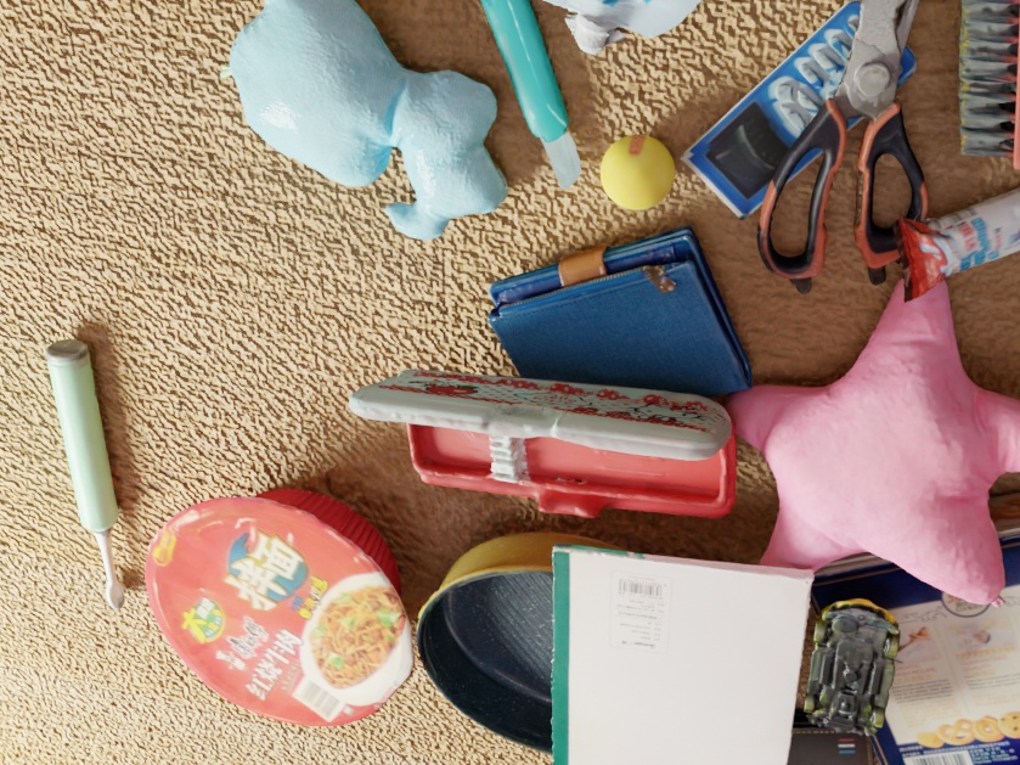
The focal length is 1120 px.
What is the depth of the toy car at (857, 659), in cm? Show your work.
Edge pixels: (862, 599), (842, 733)
Physical size across the view: about 8.0 cm
Size in the image = sqrt((862 - 842)^2 + (733 - 599)^2) = 135 px
Depth = focal length * physical size / size in the image = 1120 * 8.0 / 135 = 66.4 cm
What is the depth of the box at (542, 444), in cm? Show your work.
Edge pixels: (349, 408), (736, 442)
Physical size across the view: about 22.0 cm
Size in the image = sqrt((736 - 349)^2 + (442 - 408)^2) = 388 px
Depth = focal length * physical size / size in the image = 1120 * 22.0 / 388 = 63.5 cm
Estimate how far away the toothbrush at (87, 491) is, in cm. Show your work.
Edge pixels: (65, 339), (115, 610)
Physical size across the view: about 19.7 cm
Size in the image = sqrt((115 - 65)^2 + (610 - 339)^2) = 276 px
Depth = focal length * physical size / size in the image = 1120 * 19.7 / 276 = 79.9 cm
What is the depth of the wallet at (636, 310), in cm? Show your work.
Edge pixels: (489, 324), (733, 325)
Physical size across the view: about 14.2 cm
Size in the image = sqrt((733 - 489)^2 + (325 - 324)^2) = 244 px
Depth = focal length * physical size / size in the image = 1120 * 14.2 / 244 = 65.2 cm
